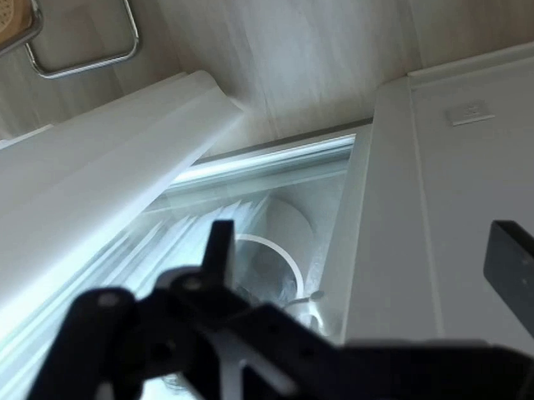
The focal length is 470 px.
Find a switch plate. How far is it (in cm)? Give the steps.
Location: (473, 112)
Endpoints: (447, 118), (487, 109)
Size in the image = sqrt((487 - 447)^2 + (118 - 109)^2) = 41 px
Physical size ≈ 7.2 cm
Distance = focal length * physical size / size in the image = 470 * 7.2 / 41 = 82.5 cm
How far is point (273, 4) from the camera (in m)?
1.331
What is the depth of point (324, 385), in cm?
7.5
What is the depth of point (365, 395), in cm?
7.2
